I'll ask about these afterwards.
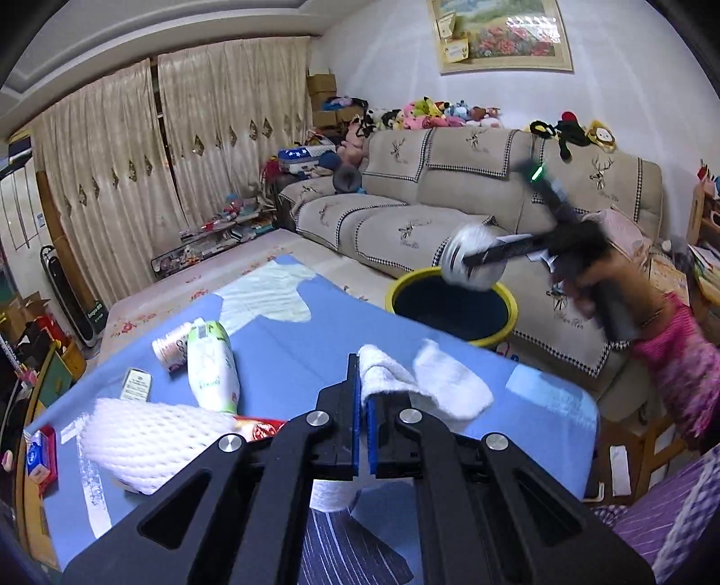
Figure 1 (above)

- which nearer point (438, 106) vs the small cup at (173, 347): the small cup at (173, 347)
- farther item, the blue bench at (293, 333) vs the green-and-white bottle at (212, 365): the blue bench
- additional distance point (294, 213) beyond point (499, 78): 0.880 m
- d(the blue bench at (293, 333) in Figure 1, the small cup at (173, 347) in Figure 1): 0.166 m
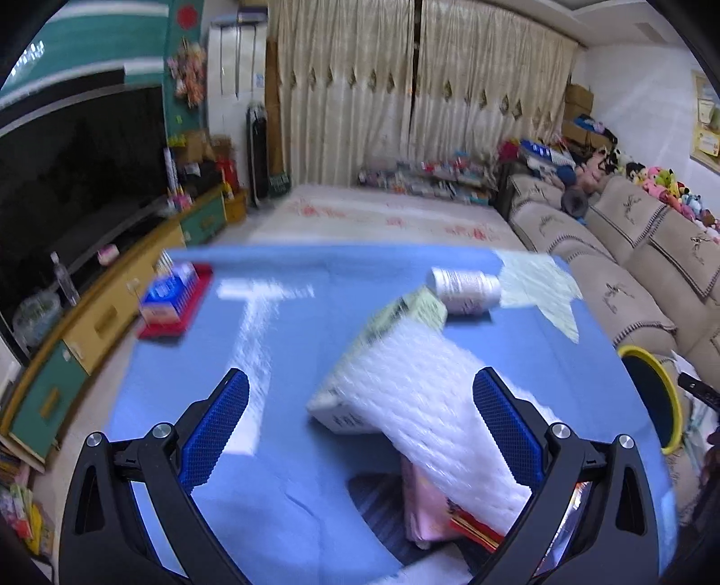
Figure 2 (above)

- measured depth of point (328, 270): 0.347 m
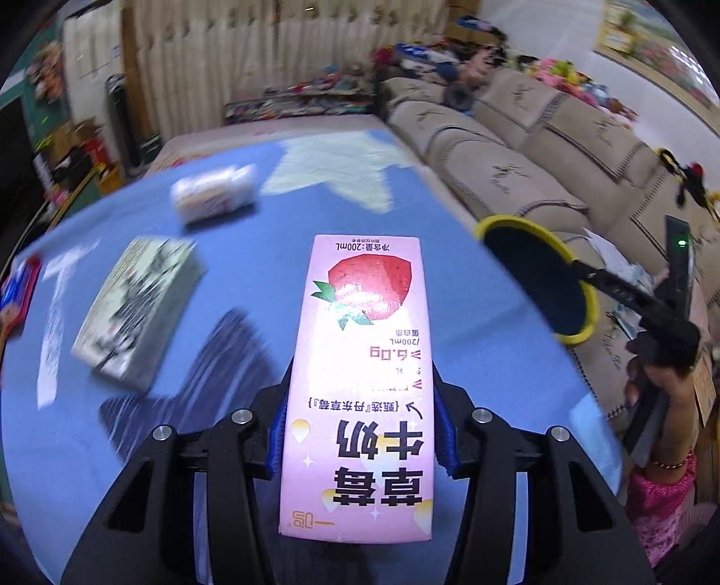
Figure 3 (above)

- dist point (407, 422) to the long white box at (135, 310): 0.179 m
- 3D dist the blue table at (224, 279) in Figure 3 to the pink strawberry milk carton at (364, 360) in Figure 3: 0.165 m
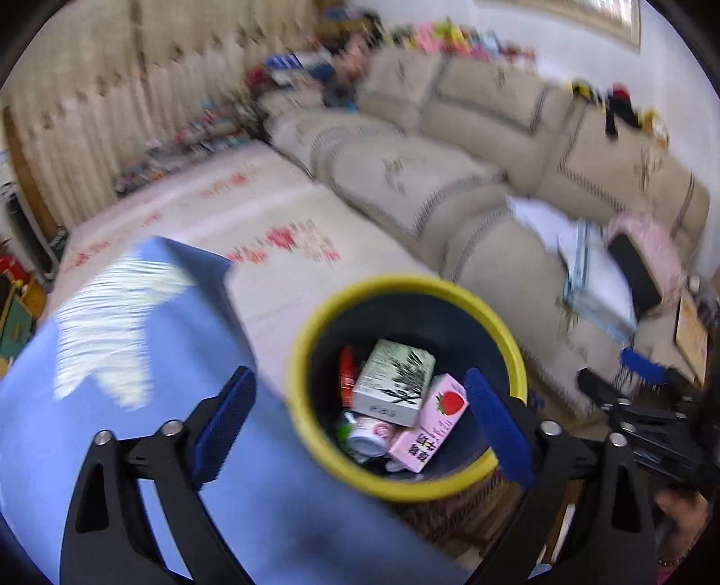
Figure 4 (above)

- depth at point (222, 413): 0.076 m
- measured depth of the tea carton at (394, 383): 0.303 m
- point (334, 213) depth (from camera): 1.233 m
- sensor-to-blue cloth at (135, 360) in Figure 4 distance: 0.174 m
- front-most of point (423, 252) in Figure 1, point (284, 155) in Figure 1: point (423, 252) in Figure 1
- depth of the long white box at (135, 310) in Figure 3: 0.142 m
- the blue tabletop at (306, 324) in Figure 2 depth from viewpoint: 0.286 m
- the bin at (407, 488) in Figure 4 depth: 0.176 m
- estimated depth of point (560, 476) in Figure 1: 0.155 m
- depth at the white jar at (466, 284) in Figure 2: 0.286 m
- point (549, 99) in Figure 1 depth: 1.055 m
